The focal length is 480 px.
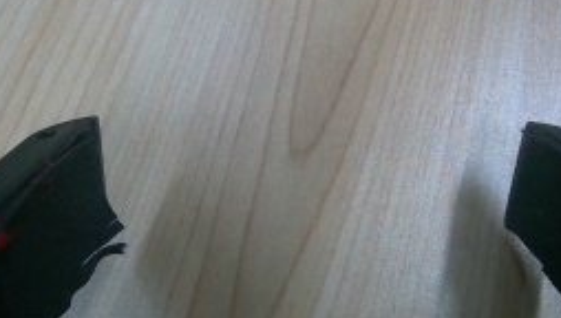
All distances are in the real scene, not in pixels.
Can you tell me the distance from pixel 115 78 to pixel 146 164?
0.03 meters

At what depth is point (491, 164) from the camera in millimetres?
111

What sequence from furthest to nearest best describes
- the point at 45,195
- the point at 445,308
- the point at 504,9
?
the point at 504,9 → the point at 445,308 → the point at 45,195

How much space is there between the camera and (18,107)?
0.12 metres

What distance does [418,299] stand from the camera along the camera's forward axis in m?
0.10

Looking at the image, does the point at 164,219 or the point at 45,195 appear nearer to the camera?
the point at 45,195

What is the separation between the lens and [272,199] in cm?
11.1

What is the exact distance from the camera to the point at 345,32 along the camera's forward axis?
0.405 feet

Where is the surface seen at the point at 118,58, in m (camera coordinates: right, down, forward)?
(-0.044, -0.027, 0.126)

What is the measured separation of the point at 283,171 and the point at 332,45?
0.04 metres

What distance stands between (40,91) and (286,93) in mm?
66

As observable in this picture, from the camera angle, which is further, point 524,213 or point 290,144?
point 290,144

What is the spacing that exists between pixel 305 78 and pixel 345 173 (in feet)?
0.09

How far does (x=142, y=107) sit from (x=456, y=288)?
8.4 centimetres

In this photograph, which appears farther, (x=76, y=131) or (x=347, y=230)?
(x=347, y=230)

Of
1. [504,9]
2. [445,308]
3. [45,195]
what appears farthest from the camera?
[504,9]

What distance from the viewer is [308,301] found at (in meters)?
0.10

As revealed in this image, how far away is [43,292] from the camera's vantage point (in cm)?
7.2

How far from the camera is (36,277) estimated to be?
0.231 ft

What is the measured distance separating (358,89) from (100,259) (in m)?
0.07

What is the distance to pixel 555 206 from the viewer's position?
8.1cm

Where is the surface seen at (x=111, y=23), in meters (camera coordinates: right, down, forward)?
(-0.047, -0.038, 0.130)

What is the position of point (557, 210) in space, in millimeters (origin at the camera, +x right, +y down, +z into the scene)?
(45, 8, 81)
